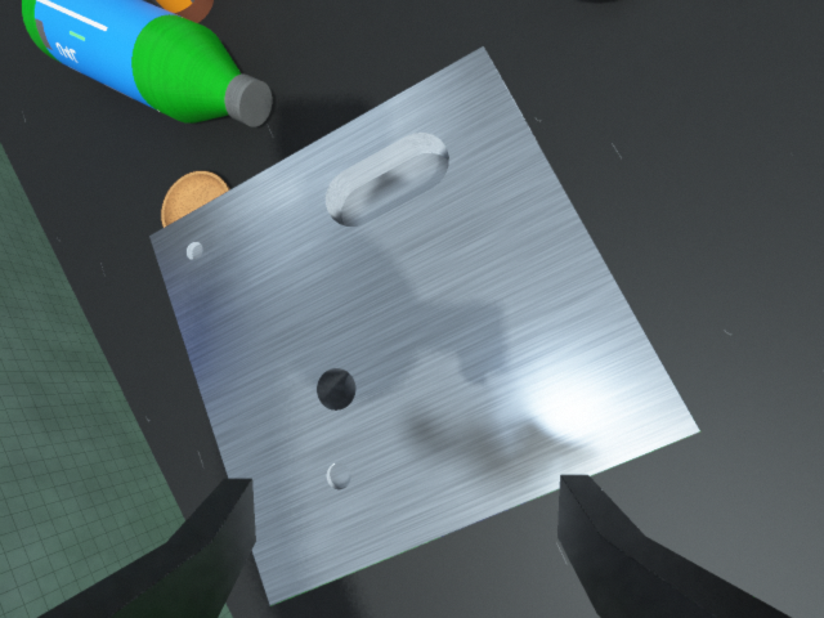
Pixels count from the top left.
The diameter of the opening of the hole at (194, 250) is 10 millimeters.
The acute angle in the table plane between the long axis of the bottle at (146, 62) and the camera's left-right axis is 29 degrees.
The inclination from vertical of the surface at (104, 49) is 59 degrees.
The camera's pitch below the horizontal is 75 degrees.
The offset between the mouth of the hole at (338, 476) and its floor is 4 millimeters.
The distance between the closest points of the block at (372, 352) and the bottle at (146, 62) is 67 millimeters.
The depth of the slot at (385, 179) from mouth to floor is 23 millimeters.
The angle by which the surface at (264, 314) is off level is 0 degrees.
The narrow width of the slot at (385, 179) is 32 millimeters.
